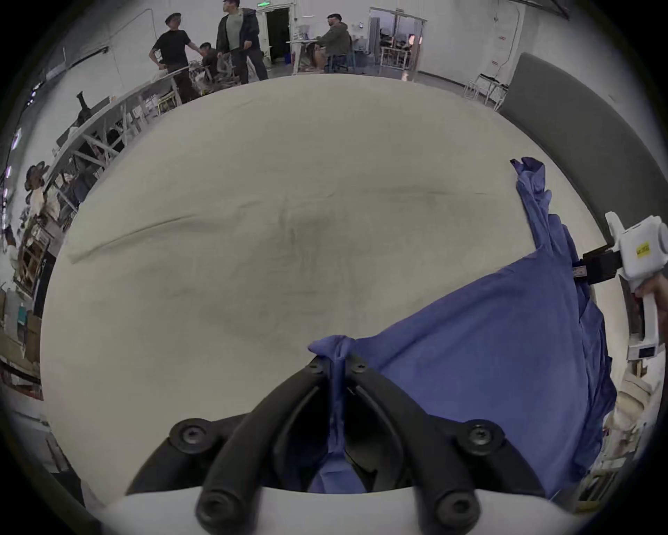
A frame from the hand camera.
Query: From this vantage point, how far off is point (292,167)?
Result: approximately 0.242 metres
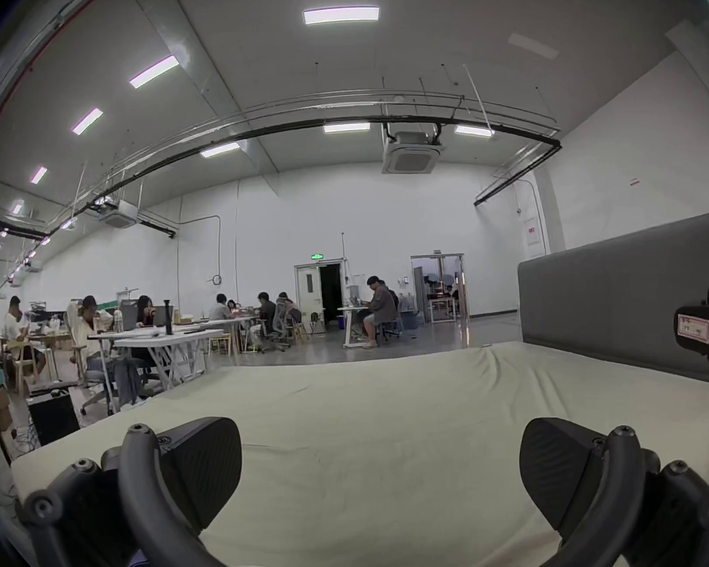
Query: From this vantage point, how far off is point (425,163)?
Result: approximately 4.184 metres
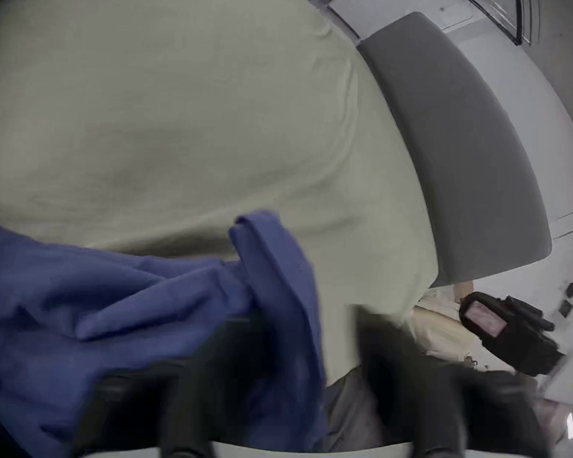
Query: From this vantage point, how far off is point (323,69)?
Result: approximately 0.401 metres
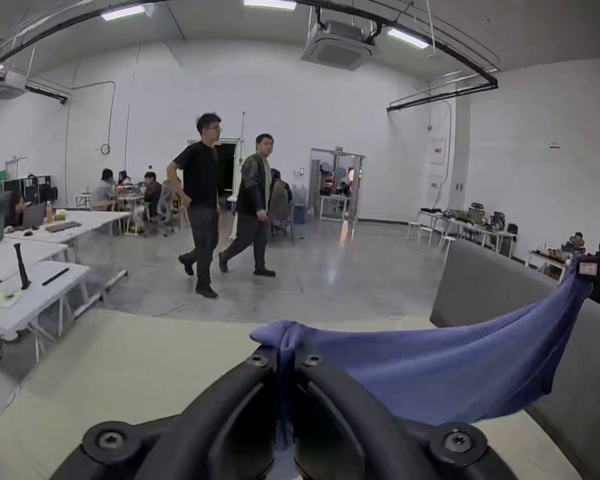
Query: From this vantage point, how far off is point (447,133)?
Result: approximately 6.333 metres
